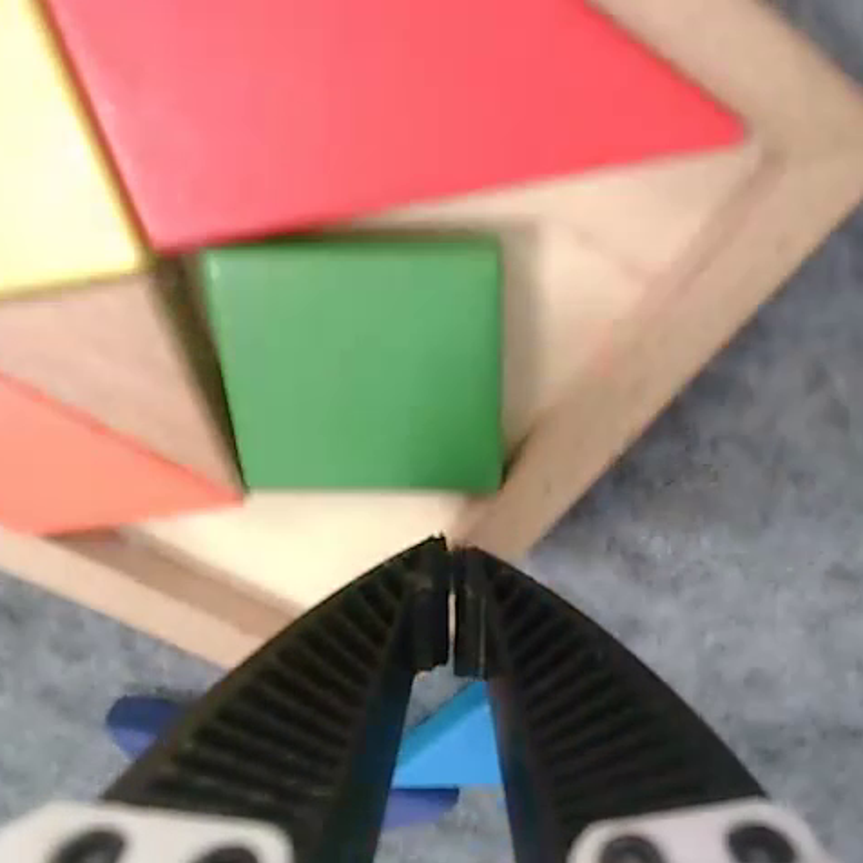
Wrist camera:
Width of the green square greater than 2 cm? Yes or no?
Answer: yes
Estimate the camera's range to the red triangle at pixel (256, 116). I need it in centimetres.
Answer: 9.2 cm
